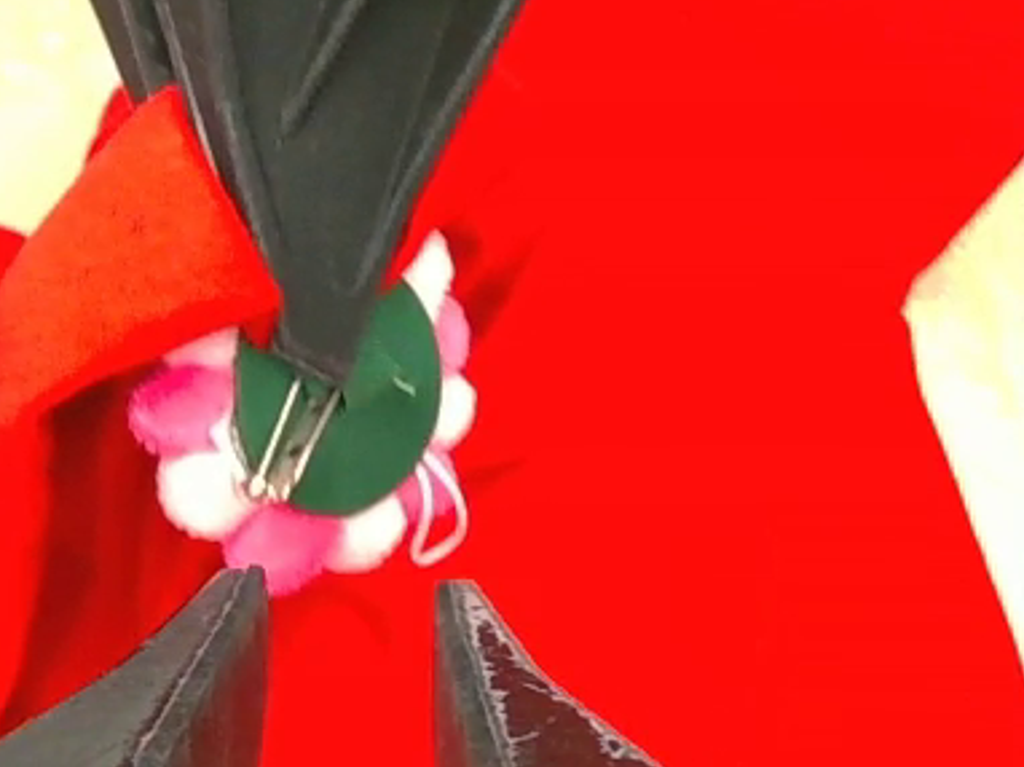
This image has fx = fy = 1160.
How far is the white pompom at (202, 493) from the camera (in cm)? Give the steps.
Physical span ~ 1.4 cm
Edges: (188, 454), (218, 537)
Span in the image = sqrt((218 - 188)**2 + (537 - 454)**2) = 88 px
Distance = focal length * physical span / span in the image = 1160 * 1.4 / 88 = 18.5 cm
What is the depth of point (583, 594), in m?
0.288
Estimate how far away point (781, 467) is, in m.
0.312
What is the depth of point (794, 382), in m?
0.323
